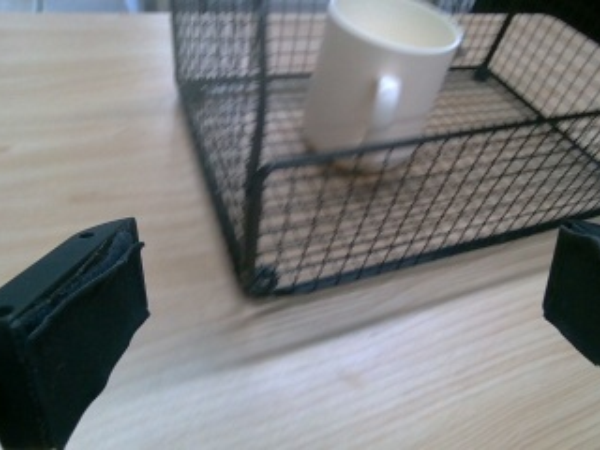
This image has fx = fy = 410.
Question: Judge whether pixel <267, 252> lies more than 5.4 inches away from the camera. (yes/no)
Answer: yes

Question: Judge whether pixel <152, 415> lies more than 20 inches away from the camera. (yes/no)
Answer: no

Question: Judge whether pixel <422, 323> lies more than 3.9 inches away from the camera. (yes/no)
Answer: yes

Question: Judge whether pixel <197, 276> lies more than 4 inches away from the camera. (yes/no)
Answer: yes

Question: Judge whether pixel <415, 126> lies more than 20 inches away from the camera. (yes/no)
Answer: no

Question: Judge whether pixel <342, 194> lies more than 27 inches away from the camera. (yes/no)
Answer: no

